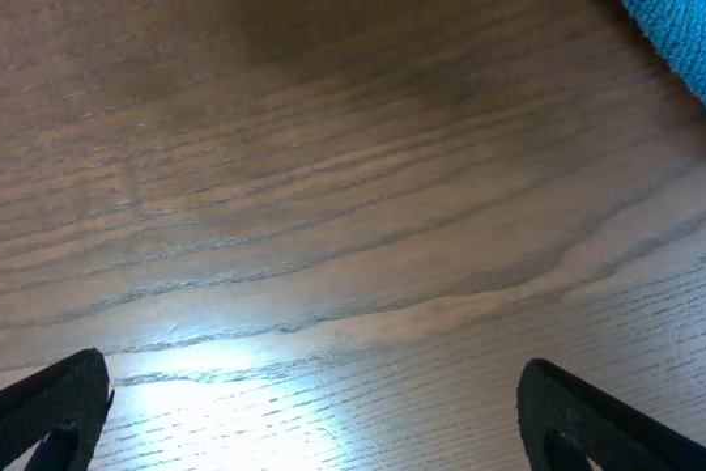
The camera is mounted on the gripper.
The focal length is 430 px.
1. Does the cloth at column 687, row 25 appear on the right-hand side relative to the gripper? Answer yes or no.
yes
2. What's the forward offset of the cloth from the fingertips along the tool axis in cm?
roughly 11.0 cm
